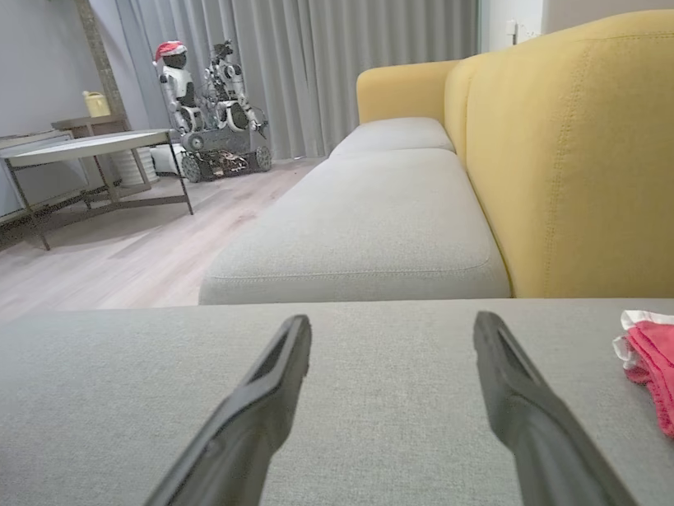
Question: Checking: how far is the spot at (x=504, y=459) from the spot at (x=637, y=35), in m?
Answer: Looks like 0.52 m.

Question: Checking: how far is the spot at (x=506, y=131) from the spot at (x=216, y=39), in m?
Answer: Looks like 3.72 m.

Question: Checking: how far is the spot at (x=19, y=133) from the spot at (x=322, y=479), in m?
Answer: Looks like 3.43 m.

